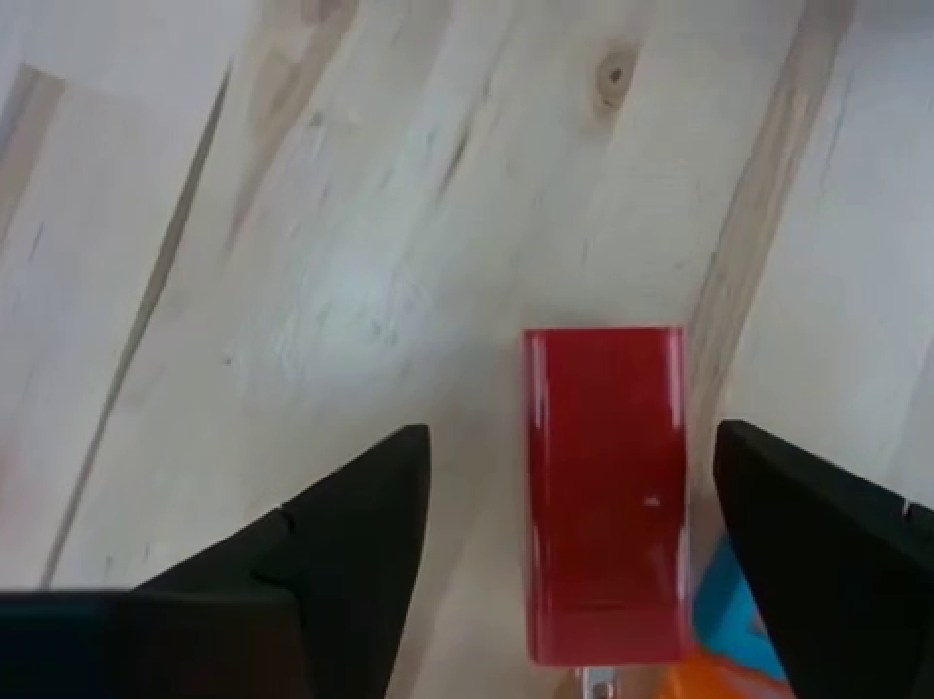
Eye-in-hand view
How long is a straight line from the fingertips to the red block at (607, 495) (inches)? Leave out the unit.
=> 0.3
